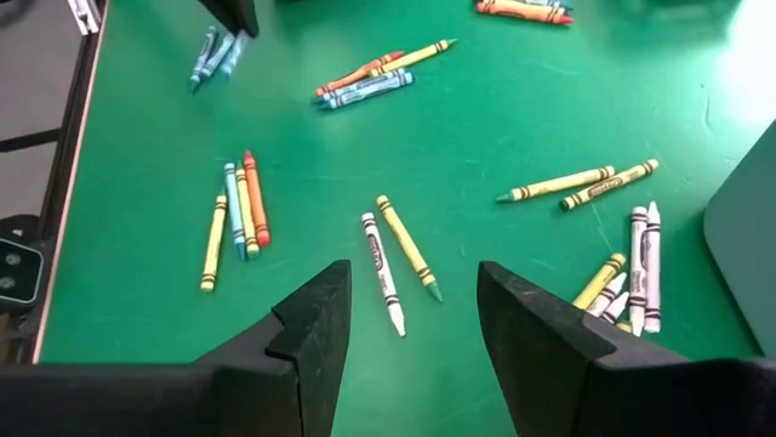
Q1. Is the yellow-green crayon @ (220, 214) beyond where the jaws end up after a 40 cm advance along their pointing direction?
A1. No.

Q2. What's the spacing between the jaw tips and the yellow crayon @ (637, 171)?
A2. ~25.5 cm.

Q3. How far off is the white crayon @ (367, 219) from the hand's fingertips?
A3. ~18.9 cm.

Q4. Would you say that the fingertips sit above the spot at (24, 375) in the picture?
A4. Yes.

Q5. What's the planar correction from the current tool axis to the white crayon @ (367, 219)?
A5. Left: 2.5 cm and down: 5.1 cm.

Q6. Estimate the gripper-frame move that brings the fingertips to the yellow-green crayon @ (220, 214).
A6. Left: 14.2 cm, down: 5.3 cm and forward: 19.6 cm.

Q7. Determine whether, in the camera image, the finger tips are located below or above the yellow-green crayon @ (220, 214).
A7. Below.

